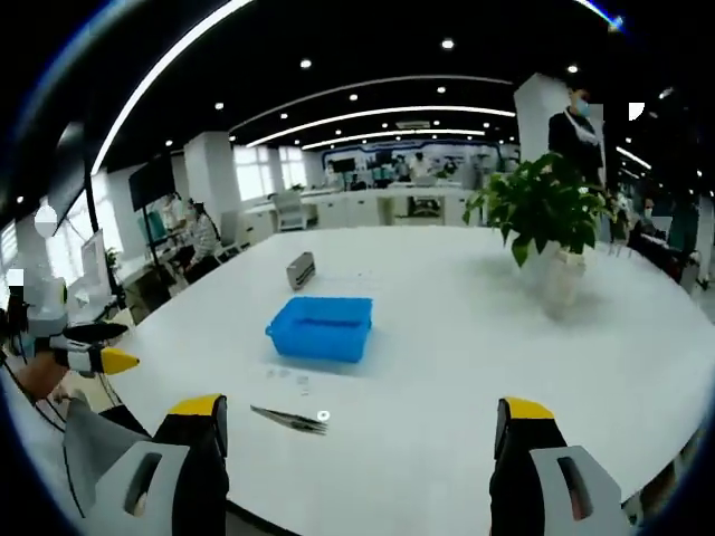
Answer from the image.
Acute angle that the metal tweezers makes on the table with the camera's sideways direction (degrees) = 13°
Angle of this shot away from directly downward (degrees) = 64°
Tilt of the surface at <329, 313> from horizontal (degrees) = 59°
